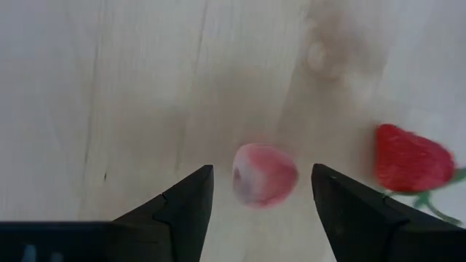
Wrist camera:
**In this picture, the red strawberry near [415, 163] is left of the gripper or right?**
Right

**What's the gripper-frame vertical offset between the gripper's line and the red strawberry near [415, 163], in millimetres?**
6 mm up

